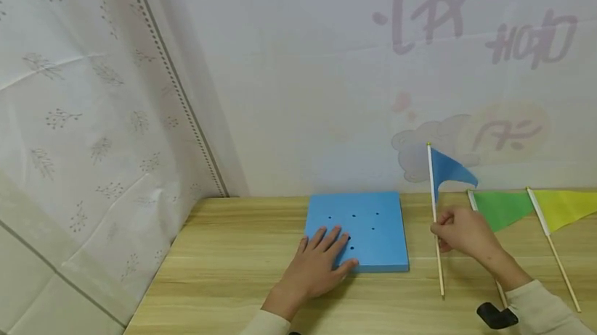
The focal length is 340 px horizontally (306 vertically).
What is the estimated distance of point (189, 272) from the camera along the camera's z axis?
27.40 inches

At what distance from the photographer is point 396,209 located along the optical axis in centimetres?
70.4

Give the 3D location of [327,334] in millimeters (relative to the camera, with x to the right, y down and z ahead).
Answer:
(48, 301, 553)

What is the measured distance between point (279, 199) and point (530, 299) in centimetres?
54.4

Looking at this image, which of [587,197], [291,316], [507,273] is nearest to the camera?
[507,273]

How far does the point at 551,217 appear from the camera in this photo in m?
0.636

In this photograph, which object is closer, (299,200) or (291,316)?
(291,316)

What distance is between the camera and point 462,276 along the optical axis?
58.5 cm

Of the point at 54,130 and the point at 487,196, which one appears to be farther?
the point at 487,196

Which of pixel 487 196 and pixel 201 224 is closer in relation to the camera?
pixel 487 196

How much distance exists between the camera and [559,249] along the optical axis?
0.584 meters

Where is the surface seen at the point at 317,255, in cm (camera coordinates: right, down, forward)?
(3.4, 16.8, 58.6)

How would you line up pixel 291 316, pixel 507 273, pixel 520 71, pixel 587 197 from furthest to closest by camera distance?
pixel 587 197 > pixel 520 71 > pixel 291 316 > pixel 507 273

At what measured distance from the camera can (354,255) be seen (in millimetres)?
623

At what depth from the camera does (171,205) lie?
2.431 ft

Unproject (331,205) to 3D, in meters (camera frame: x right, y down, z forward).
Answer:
(0.073, 0.092, 0.740)

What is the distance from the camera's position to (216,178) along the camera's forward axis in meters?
0.825

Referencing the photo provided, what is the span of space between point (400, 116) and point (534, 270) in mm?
387

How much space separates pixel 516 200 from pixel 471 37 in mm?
408

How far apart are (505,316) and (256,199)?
56.9 cm

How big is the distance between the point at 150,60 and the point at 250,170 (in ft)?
0.997

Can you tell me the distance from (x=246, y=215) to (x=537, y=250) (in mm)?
601

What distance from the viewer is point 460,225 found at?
50.2 centimetres
